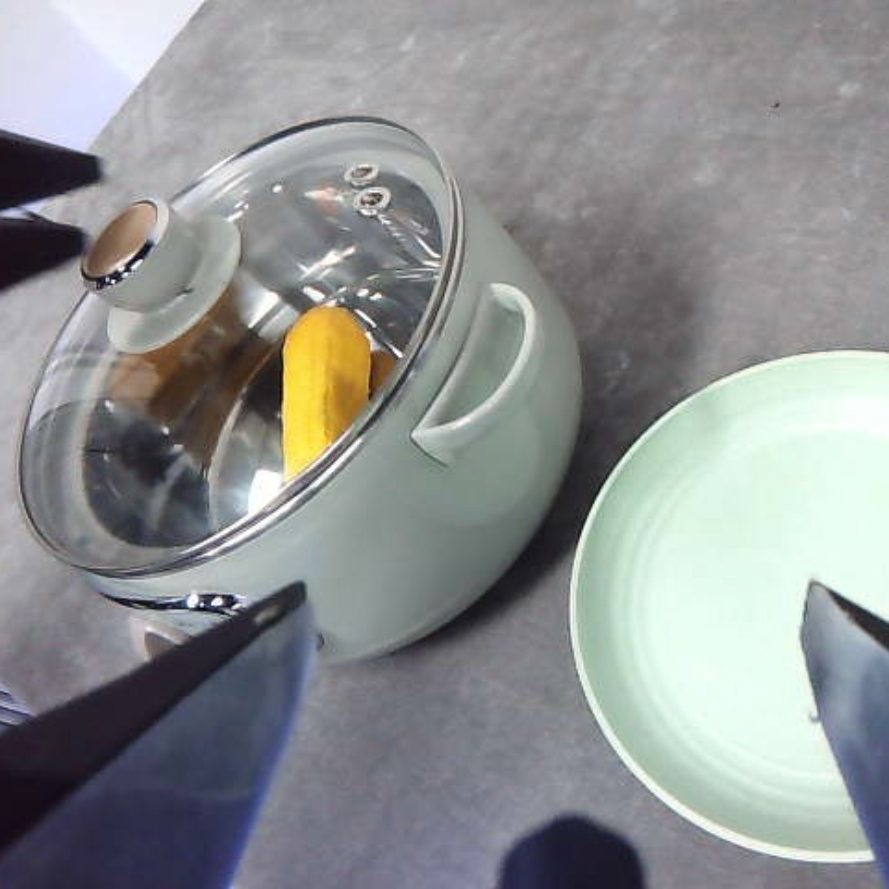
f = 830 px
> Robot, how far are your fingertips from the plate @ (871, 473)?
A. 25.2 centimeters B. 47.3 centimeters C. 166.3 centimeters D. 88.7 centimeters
A
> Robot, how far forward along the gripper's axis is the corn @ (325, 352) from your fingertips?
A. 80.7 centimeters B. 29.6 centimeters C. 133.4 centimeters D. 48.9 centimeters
B
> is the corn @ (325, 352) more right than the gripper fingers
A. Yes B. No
B
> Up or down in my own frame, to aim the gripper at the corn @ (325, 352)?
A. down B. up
A
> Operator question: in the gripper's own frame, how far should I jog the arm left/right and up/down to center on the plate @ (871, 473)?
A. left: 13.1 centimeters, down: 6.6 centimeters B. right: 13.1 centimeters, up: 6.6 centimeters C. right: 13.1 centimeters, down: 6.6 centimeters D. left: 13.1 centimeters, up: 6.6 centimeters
C
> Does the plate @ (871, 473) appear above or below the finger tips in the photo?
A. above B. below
A
